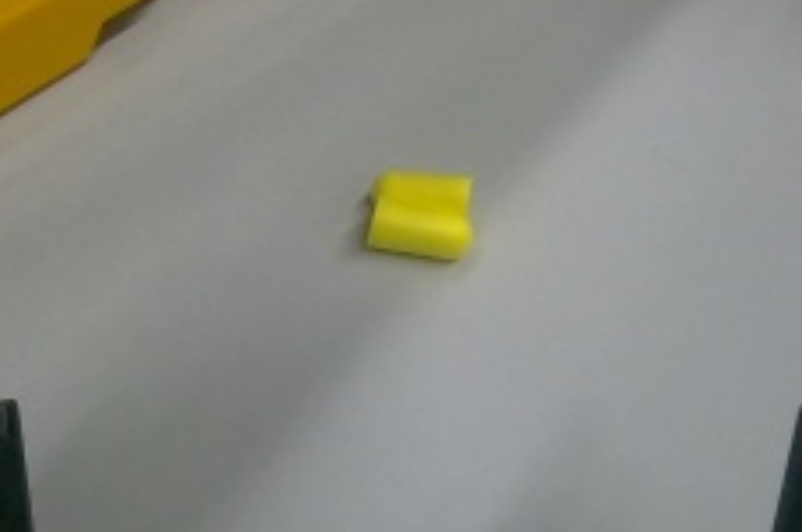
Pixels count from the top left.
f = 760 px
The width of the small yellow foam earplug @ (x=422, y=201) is 0.023 metres.
